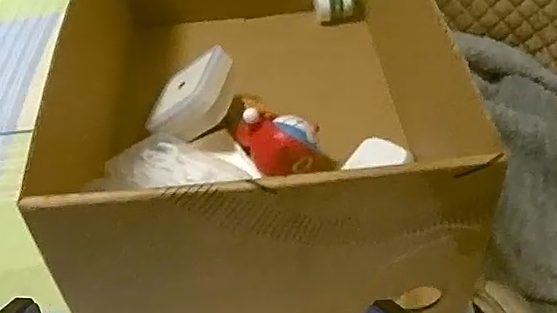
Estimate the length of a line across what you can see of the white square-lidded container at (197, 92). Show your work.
Real size: about 7.2 cm
Opposite edges: (148, 135), (232, 73)
Apparent size = sqrt((232 - 148)^2 + (135 - 73)^2) = 104 px
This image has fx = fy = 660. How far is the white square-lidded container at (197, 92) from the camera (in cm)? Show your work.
Depth = focal length * real size / apparent size = 660 * 7.2 / 104 = 45.7 cm
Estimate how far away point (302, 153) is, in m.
0.406
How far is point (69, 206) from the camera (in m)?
0.273
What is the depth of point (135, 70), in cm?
54.8
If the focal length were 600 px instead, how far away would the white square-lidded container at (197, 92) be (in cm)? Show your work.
Depth = focal length * real size / apparent size = 600 * 7.2 / 104 = 41.5 cm
